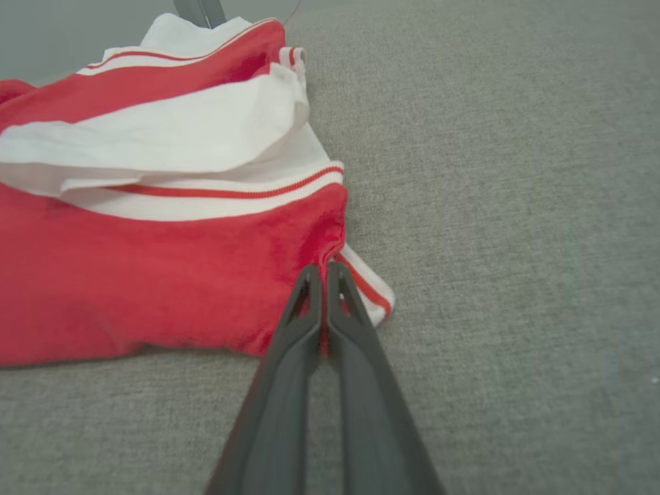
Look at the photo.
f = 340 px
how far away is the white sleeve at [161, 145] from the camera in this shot Roughly 0.136 m from the viewpoint.
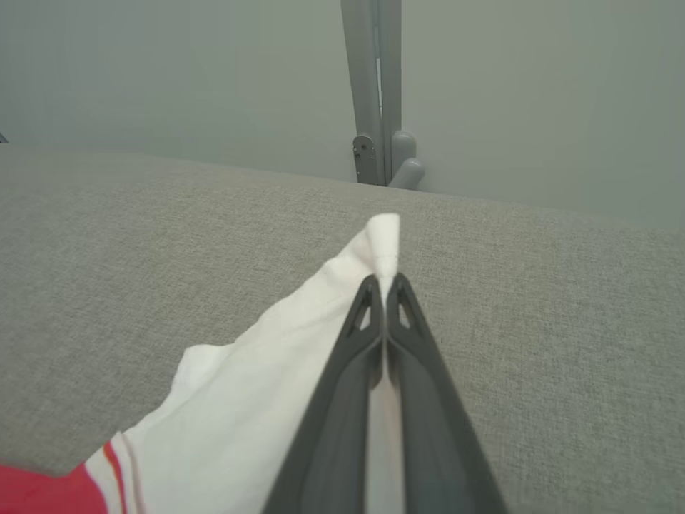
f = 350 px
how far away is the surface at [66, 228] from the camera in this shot Roughly 0.279 m from the viewpoint.
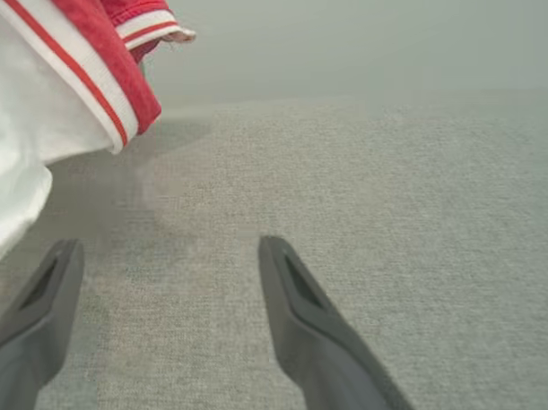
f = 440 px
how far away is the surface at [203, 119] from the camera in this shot Roughly 0.380 m from the viewpoint.
